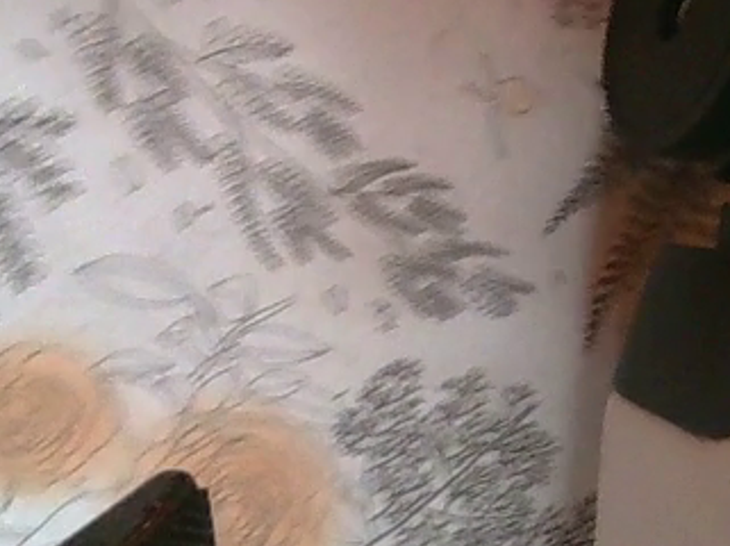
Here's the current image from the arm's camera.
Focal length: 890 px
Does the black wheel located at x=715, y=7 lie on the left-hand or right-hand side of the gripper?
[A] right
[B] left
[A]
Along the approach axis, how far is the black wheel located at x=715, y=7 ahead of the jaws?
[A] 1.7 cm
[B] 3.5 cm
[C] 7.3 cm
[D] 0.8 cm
[C]
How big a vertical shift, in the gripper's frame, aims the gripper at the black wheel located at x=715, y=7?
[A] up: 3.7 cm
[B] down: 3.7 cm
[A]
